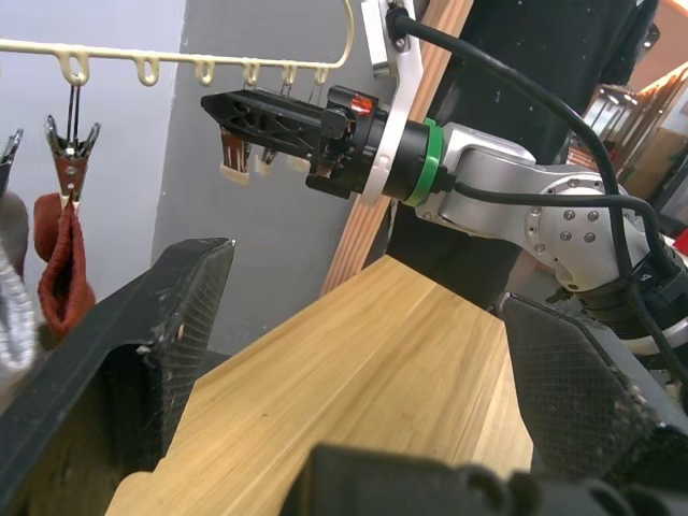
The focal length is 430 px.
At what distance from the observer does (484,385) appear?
448 mm

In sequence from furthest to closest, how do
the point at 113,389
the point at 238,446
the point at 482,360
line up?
the point at 482,360
the point at 238,446
the point at 113,389

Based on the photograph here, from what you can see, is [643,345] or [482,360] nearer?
[643,345]

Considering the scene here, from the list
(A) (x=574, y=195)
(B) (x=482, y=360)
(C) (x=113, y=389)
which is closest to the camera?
(C) (x=113, y=389)

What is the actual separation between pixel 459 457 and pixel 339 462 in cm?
36.5

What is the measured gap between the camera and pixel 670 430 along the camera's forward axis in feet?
0.194

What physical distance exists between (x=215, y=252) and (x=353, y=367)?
38.9 centimetres

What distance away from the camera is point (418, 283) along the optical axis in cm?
63.2

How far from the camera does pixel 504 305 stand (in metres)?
0.105

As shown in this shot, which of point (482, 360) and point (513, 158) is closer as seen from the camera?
point (513, 158)

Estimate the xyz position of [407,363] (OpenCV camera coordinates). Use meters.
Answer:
(0.070, 0.121, 0.467)

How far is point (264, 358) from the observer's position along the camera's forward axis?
1.452ft

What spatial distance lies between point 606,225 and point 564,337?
0.544 feet

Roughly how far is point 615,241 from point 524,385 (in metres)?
0.161

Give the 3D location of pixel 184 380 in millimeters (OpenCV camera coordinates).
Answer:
(-27, 21, 70)

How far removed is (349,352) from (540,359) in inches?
15.70

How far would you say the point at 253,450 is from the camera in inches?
13.40

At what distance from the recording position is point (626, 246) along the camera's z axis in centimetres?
21.2

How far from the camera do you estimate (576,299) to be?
0.816 feet

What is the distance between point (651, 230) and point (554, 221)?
44 mm

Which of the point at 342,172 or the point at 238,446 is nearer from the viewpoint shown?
the point at 342,172

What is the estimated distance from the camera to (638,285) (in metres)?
0.219

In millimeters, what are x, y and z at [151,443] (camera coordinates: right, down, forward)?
(-30, 29, 65)
